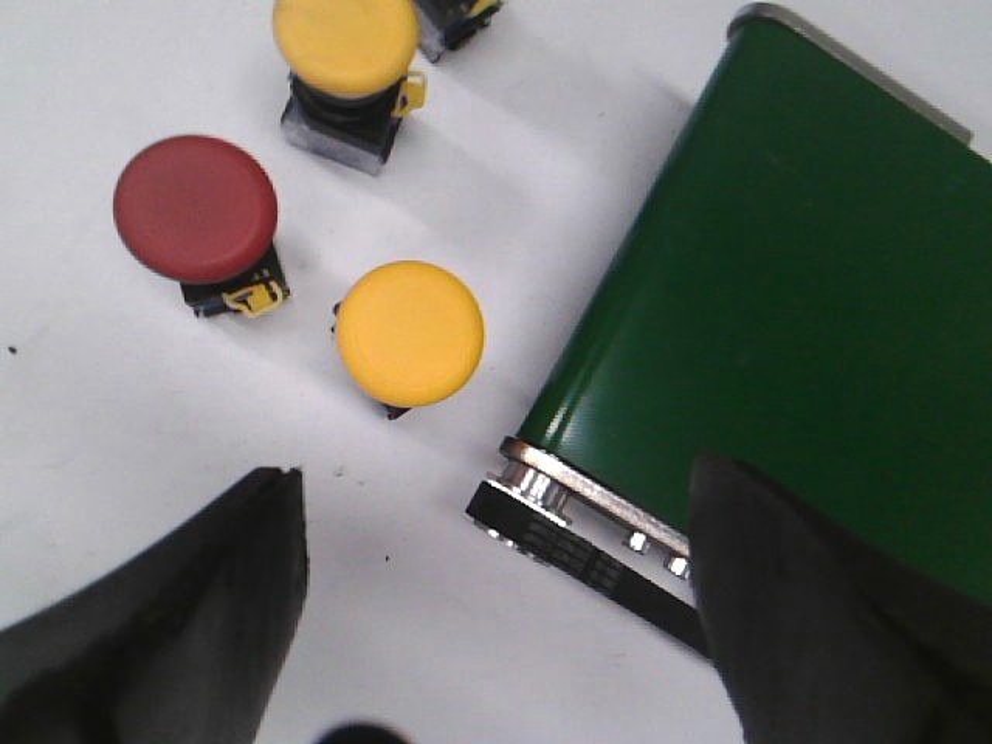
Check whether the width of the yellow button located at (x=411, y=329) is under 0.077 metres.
yes
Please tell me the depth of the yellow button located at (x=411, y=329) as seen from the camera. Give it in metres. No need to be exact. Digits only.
0.19
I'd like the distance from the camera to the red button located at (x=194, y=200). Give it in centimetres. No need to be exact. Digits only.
19
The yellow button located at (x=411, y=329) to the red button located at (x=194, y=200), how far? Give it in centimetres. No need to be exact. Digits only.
6
